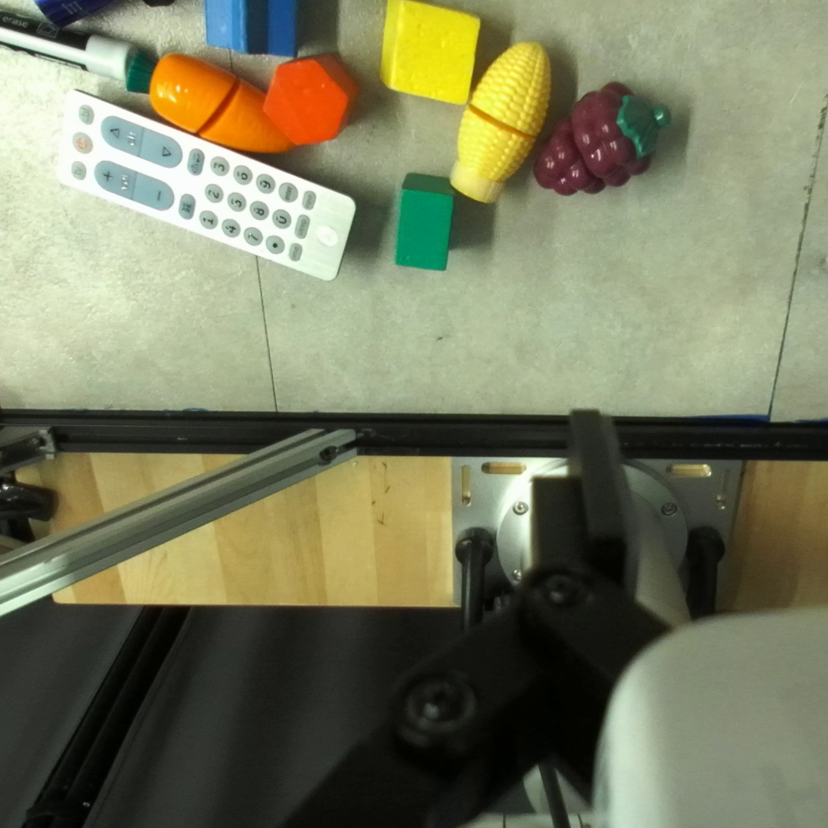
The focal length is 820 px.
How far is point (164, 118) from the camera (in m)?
0.426
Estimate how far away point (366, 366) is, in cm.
49.6
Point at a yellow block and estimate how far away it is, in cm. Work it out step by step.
Location: (430, 35)
Endpoints: (383, 44), (474, 57)
Size in pixels = sqrt((474 - 383)^2 + (57 - 44)^2) = 92 px
Physical size: about 4.3 cm
Distance = focal length * physical size / size in pixels = 820 * 4.3 / 92 = 38.3 cm
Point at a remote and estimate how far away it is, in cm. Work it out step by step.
Location: (143, 165)
Endpoints: (63, 134), (346, 242)
Size in pixels = sqrt((346 - 63)^2 + (242 - 134)^2) = 303 px
Physical size: about 14.9 cm
Distance = focal length * physical size / size in pixels = 820 * 14.9 / 303 = 40.3 cm
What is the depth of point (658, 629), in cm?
9.8
